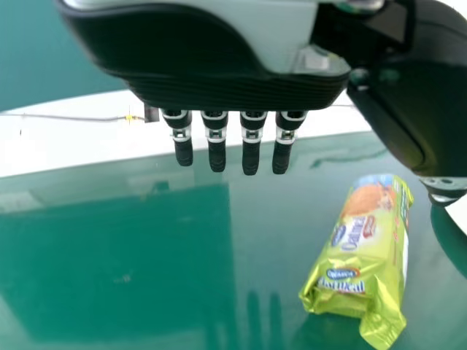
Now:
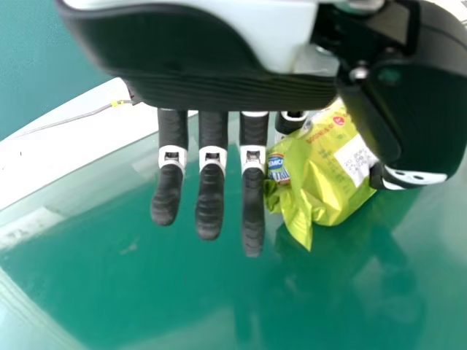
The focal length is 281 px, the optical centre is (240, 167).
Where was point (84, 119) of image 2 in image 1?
[95, 121]
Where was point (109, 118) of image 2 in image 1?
[120, 128]
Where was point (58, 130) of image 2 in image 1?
[65, 123]
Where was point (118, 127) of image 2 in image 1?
[127, 140]
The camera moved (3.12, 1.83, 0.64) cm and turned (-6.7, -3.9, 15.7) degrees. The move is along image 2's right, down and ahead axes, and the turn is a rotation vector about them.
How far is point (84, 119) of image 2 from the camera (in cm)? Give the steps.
In image 1: (95, 121)
Lens distortion: too large to triangulate
Depth ≈ 39.5 cm
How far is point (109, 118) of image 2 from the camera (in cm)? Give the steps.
In image 1: (120, 128)
Lens distortion: too large to triangulate
Depth ≈ 40.3 cm
